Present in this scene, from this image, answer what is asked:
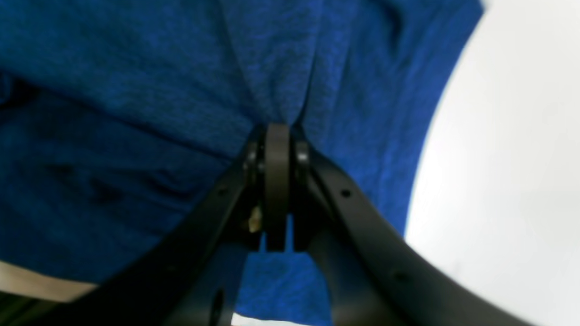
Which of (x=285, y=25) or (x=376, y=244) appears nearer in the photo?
(x=376, y=244)

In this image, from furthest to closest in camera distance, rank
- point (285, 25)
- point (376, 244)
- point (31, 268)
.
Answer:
1. point (31, 268)
2. point (285, 25)
3. point (376, 244)

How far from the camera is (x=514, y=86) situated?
151 millimetres

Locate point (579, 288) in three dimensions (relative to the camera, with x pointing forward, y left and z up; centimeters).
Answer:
(17.8, -17.8, -7.7)

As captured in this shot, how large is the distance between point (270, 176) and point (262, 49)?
63 mm

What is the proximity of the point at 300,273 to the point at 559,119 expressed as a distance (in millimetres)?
162

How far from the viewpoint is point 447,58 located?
14.6 centimetres

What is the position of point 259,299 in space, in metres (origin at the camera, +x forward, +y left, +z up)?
(0.174, 0.019, -0.083)

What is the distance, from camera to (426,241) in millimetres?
173

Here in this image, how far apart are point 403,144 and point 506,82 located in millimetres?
59

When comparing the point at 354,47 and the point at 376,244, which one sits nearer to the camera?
the point at 376,244

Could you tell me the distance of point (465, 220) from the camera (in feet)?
0.556

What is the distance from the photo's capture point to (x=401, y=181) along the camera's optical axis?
16.0 cm

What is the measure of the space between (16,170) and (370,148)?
20.1 cm

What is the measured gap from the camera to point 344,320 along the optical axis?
7.5cm

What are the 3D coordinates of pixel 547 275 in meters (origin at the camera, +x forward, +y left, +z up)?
(0.177, -0.157, -0.069)

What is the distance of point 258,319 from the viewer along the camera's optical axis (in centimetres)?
17.7

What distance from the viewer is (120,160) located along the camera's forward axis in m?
0.145

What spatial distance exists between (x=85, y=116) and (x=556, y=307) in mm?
297

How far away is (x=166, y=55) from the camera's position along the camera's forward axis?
13.4 cm

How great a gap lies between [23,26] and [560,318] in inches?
13.70

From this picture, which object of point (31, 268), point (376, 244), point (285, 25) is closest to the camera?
point (376, 244)
